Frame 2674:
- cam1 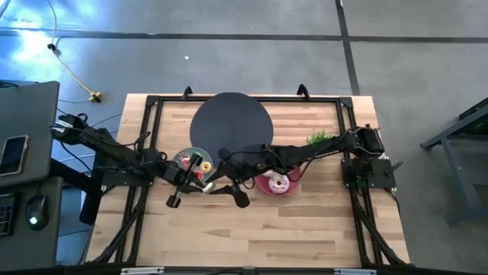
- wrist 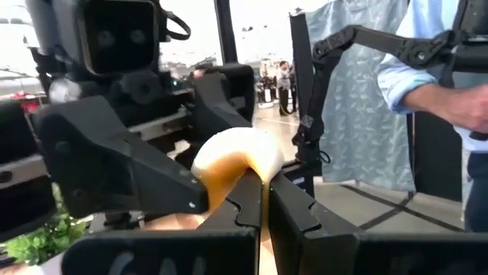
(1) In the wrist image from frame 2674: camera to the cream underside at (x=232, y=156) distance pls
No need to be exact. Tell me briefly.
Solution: Roughly 0.1 metres from the viewpoint.
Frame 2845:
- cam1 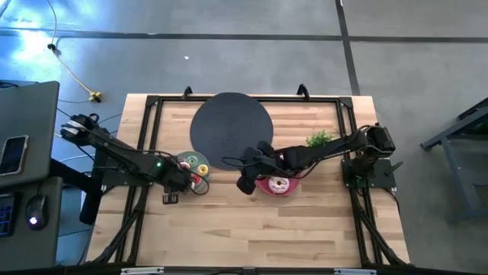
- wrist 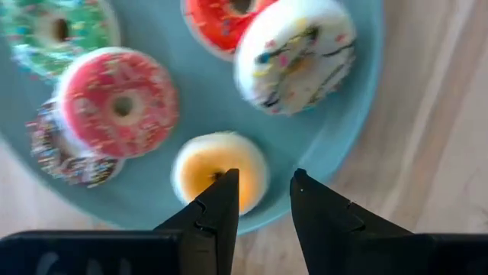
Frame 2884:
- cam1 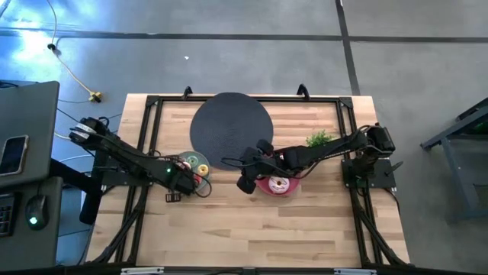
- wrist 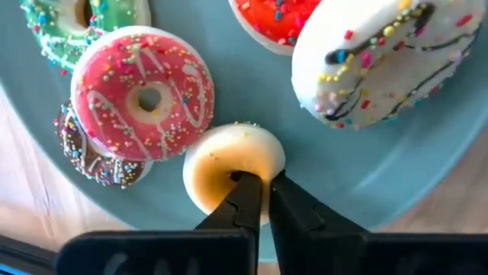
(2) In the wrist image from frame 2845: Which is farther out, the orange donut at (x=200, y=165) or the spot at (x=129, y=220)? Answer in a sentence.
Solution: The spot at (x=129, y=220) is farther.
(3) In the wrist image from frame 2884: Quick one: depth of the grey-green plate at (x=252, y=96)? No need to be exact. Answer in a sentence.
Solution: I'd say 0.1 metres.
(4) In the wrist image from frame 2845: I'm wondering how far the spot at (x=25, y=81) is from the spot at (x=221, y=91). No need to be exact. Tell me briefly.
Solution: 0.1 metres
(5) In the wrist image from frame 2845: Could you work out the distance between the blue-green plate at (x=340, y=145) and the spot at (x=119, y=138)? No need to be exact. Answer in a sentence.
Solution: The distance is about 0.1 metres.
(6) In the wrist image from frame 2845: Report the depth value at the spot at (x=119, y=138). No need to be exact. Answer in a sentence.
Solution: It's roughly 0.1 metres from the lens.
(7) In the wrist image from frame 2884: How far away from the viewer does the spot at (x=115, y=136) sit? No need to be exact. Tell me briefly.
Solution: 0.1 metres.
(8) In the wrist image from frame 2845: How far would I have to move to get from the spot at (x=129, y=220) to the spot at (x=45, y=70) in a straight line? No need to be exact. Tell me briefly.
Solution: Estimated: 0.1 metres.
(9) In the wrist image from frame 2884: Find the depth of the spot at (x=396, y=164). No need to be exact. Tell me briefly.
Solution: 0.1 metres.
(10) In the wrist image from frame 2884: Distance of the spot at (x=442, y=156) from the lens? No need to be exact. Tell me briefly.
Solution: Depth: 0.1 metres.
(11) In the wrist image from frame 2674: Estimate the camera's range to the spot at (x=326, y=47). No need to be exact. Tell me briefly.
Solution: Depth: 0.7 metres.
